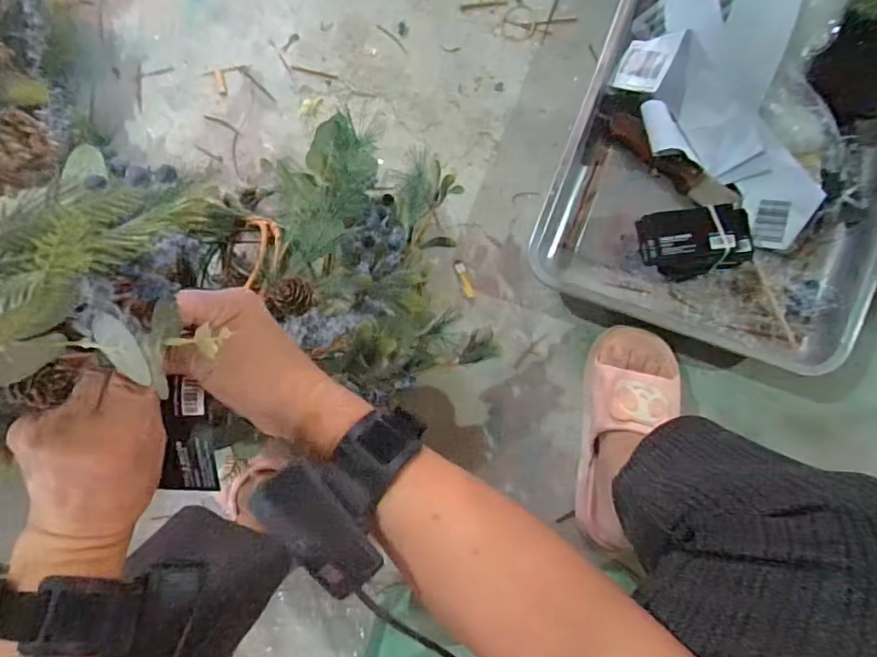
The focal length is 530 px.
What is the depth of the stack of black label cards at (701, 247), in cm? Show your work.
Edge pixels: (637, 251), (751, 236)
Physical span ≈ 12.7 cm
Span in pixels = √((751 − 637)² + (251 − 236)²) = 115 px
Depth = focal length × physical span ÷ span in pixels = 530 × 12.7 ÷ 115 = 58.5 cm
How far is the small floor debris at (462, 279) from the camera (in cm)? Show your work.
Edge pixels: (456, 260), (471, 299)
Physical span ≈ 5.3 cm
Span in pixels = √((471 − 456)² + (299 − 260)²) = 42 px
Depth = focal length × physical span ÷ span in pixels = 530 × 5.3 ÷ 42 = 66.9 cm
